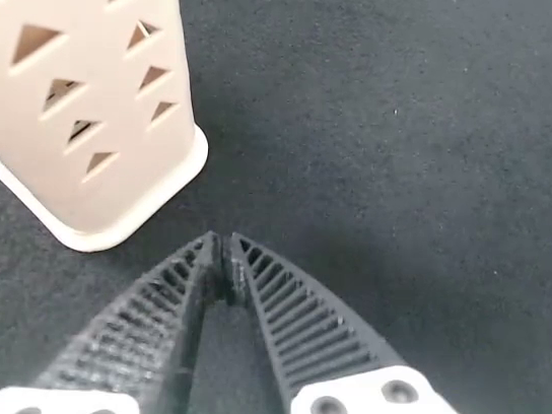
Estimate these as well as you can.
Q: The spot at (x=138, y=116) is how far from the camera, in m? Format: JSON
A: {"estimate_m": 0.137}
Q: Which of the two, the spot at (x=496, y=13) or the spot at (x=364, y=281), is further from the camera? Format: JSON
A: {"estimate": "spot at (x=496, y=13)"}
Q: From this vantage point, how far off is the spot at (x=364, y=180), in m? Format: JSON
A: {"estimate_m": 0.188}
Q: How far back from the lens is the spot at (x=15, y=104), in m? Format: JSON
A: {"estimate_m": 0.100}
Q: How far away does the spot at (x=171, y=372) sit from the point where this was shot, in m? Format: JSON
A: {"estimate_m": 0.085}
